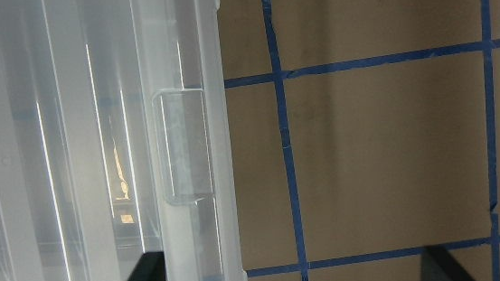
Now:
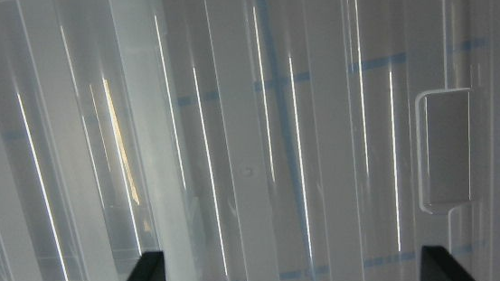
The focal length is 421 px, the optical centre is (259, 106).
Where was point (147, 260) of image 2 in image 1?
on the gripper
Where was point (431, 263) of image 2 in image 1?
on the gripper
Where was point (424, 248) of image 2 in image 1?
on the gripper
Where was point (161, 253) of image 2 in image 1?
on the gripper
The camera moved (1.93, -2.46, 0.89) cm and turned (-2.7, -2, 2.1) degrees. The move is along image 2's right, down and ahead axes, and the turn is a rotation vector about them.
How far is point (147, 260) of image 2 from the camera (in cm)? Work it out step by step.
Match in image 1: it moves with the camera, so can't triangulate
Depth ≈ 13.7 cm
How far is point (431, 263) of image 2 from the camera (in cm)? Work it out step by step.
Match in image 1: it moves with the camera, so can't triangulate
Depth ≈ 13.5 cm
